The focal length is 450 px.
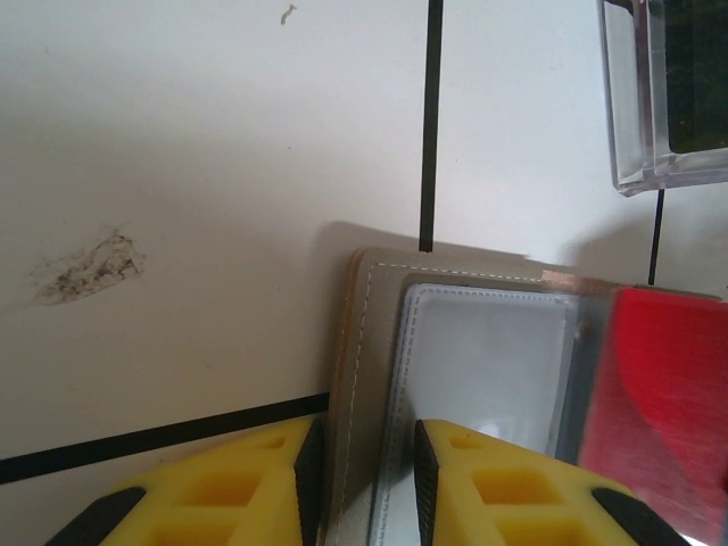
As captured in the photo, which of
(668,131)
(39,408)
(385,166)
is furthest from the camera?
(668,131)

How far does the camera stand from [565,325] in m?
0.121

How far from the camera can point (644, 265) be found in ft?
0.494

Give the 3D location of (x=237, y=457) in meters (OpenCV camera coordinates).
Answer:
(-0.020, 0.030, 0.073)

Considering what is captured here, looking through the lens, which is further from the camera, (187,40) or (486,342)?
(486,342)

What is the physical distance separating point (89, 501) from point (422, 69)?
10.2cm

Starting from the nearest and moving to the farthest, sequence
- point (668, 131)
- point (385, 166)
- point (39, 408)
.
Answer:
point (39, 408) < point (385, 166) < point (668, 131)

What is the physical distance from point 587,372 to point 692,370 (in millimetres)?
25

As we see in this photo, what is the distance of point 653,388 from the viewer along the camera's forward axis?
0.109 meters

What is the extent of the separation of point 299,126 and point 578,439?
0.355 ft

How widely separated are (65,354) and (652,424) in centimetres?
12.6

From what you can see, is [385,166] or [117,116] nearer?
[117,116]

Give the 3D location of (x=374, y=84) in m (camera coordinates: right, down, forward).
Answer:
(0.003, -0.038, 0.090)

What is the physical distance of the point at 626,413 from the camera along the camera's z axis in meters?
0.113

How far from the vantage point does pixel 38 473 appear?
2.72 inches

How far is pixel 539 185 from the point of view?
0.389ft

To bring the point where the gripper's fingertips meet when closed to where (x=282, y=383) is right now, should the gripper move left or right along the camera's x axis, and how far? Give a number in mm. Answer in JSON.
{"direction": "left", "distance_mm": 17}

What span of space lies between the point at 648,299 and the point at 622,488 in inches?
2.50

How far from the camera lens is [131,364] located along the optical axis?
74 millimetres

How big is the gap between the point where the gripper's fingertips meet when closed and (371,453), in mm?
3

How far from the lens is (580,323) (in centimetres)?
12.4

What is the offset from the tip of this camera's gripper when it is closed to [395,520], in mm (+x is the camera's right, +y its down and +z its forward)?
(6, 20, 5)

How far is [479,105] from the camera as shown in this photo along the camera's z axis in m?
0.104

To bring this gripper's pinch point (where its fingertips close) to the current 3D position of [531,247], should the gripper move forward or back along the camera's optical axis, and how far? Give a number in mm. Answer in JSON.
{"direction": "forward", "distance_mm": 26}

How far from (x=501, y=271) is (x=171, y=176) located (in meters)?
0.078

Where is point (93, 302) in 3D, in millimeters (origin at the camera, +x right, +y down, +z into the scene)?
(-42, 4, 70)
